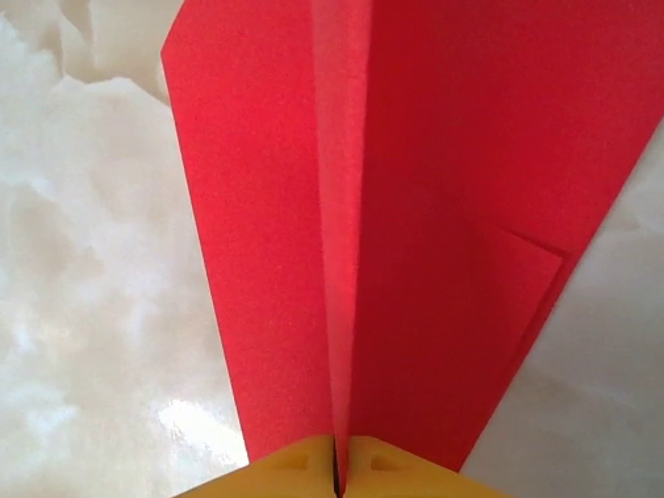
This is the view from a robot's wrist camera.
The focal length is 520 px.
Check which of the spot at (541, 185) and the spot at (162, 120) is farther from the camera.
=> The spot at (162, 120).
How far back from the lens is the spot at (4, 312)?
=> 13 cm.
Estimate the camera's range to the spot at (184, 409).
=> 11 cm.
